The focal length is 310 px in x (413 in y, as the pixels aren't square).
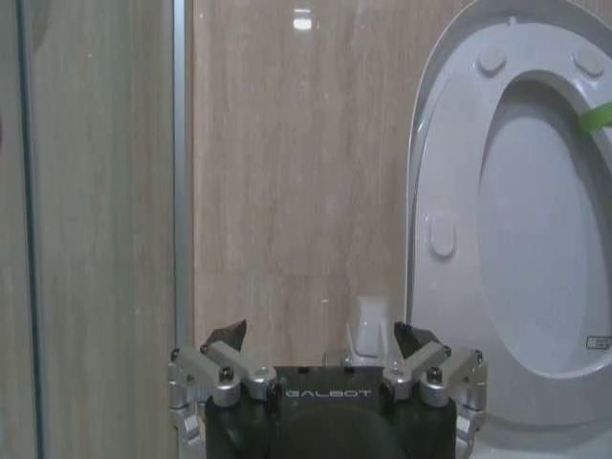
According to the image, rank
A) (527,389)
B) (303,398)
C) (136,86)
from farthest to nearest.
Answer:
(136,86) > (527,389) > (303,398)

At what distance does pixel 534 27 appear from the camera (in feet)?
1.461

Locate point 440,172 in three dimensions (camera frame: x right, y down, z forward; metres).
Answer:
(0.172, -0.059, 0.398)

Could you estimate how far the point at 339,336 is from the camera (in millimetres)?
749

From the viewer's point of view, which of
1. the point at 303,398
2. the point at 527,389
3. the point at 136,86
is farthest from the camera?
the point at 136,86

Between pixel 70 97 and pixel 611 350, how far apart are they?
1.044 metres

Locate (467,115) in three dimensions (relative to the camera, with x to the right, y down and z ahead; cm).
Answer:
(21.6, -12.0, 41.4)

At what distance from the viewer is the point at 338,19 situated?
2.300 ft

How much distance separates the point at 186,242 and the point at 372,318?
17.25 inches

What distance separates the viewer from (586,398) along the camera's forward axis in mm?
396

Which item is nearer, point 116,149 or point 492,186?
point 492,186

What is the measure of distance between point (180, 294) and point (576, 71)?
0.782 meters

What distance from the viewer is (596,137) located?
1.345 ft

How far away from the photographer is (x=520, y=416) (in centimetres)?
40.5

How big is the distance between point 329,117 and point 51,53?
0.647 metres

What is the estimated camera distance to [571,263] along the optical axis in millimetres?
438

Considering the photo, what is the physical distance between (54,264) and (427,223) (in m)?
0.820

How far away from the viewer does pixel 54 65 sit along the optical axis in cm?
71.2

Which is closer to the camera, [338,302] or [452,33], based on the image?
[452,33]

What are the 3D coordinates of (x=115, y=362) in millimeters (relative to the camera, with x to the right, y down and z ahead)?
(-441, 223, 714)

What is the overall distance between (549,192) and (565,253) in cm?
7.0

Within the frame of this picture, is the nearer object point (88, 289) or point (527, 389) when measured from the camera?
point (527, 389)

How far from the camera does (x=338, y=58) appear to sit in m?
0.708
